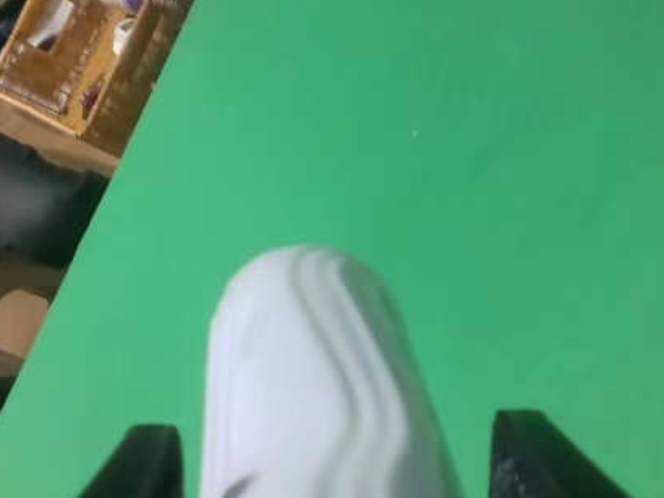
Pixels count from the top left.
<question>Measure the straight-line distance from the spot at pixel (598,15) to the spot at pixel (624,411). (Unit: centimeters) Say it as you would aloud.</question>
<answer>eighteen centimetres</answer>
<question>Measure the straight-line distance from the spot at pixel (392,175) to the spot at pixel (2,359). (Unit: centimeters) Say it as you would aloud.</question>
<answer>one hundred thirty centimetres</answer>
<question>Measure the straight-line distance from the spot at pixel (143,296) to the spot at pixel (110,316). (Unit: centimeters) Say it as you would aloud.</question>
<answer>three centimetres</answer>
<question>Range to the spot at pixel (217,168) in centimeters? Say it as you would aloud.</question>
<answer>sixty-two centimetres</answer>
<question>Tell me which of the spot at pixel (392,175) and the spot at pixel (624,411) is more distant from the lens.</question>
<answer>the spot at pixel (392,175)</answer>
<question>I'm trying to figure out if the spot at pixel (2,359) or the spot at pixel (143,296) is closer to the camera. Which?</question>
<answer>the spot at pixel (143,296)</answer>
